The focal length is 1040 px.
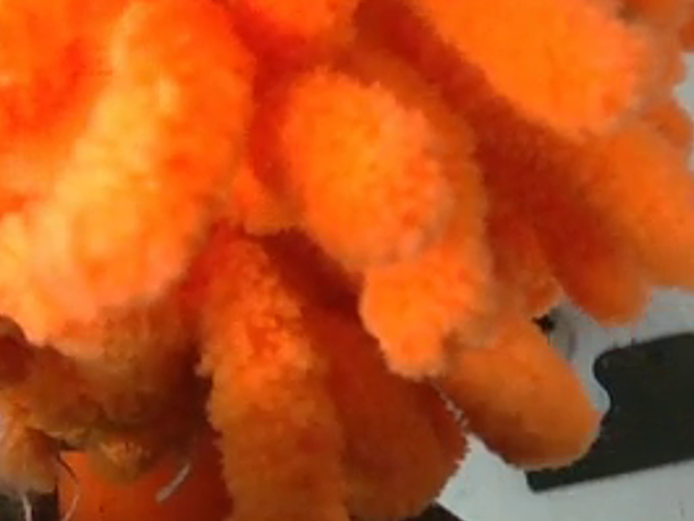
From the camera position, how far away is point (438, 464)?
8.8 centimetres

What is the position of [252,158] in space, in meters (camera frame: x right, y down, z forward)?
(-0.007, -0.007, 0.071)

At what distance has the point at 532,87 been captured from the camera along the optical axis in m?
0.07

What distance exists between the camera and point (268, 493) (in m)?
0.07

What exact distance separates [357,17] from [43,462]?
0.04 meters

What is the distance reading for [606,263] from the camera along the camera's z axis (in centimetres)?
8.8

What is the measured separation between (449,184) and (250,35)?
0.055 ft

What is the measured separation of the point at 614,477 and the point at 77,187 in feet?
1.10

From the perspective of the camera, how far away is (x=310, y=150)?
0.07 m

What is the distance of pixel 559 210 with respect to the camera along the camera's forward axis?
0.09m

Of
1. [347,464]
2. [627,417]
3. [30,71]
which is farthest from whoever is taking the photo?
[627,417]

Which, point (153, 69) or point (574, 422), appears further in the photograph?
point (574, 422)

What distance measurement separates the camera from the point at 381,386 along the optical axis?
0.269 ft

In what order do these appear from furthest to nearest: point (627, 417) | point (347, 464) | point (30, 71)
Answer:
point (627, 417) → point (347, 464) → point (30, 71)

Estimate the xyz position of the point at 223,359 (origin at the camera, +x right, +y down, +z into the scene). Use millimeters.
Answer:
(-9, 7, 74)

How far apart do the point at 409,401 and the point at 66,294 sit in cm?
3.2

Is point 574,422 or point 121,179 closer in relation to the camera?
point 121,179

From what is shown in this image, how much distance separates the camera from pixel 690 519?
365 millimetres

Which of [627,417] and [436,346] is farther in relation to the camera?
[627,417]

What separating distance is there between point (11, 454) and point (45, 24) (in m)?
0.04

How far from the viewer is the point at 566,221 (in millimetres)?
86

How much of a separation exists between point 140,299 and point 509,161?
33 mm

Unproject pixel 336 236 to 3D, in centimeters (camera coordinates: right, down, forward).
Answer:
(-0.1, -0.2, 6.9)
